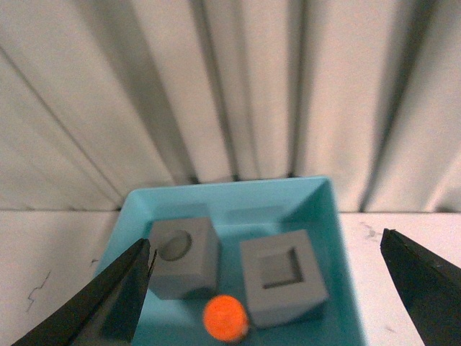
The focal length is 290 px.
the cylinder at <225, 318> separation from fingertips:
0.254 metres
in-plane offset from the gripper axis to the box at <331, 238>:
0.125 metres to the right, 0.192 metres down
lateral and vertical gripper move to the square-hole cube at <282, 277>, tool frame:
0.053 metres to the right, 0.202 metres down
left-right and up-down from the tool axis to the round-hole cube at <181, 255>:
0.073 metres to the left, 0.210 metres down
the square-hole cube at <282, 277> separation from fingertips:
0.261 metres
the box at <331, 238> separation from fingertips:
0.311 metres
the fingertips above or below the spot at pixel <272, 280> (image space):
above
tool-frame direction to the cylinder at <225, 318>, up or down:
down
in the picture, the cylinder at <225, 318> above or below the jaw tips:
below
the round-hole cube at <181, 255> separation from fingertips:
0.299 metres
